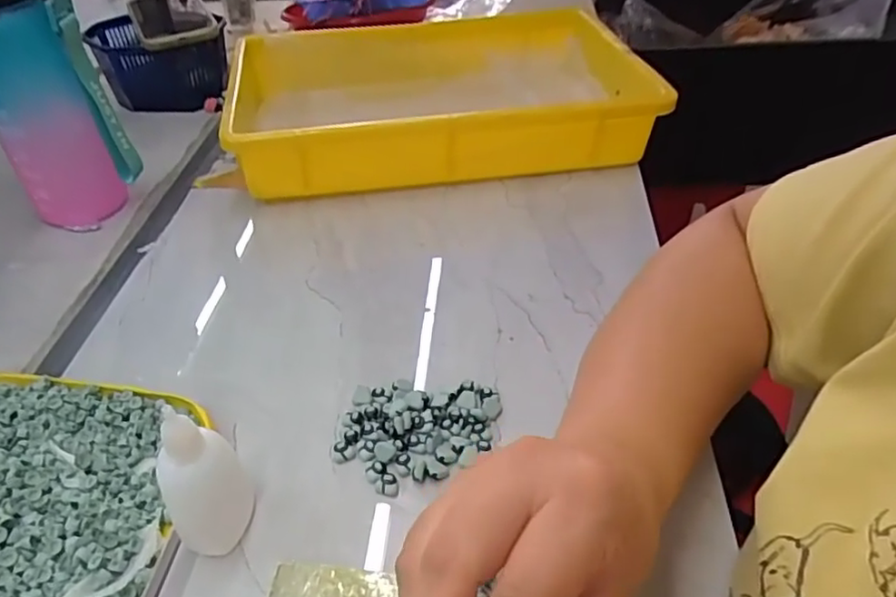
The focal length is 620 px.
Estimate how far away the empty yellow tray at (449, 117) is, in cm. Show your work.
Opposite edges: (220, 125), (672, 87)
True size ≈ 43.1 cm
Size in the image = √((672 − 220)² + (125 − 87)²) = 454 px
Depth = focal length × true size / size in the image = 620 × 43.1 / 454 = 58.9 cm
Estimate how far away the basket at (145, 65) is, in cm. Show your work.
Opposite edges: (84, 40), (225, 40)
True size ≈ 15.7 cm
Size in the image = 225 − 84 = 141 px
Depth = focal length × true size / size in the image = 620 × 15.7 / 141 = 69.0 cm
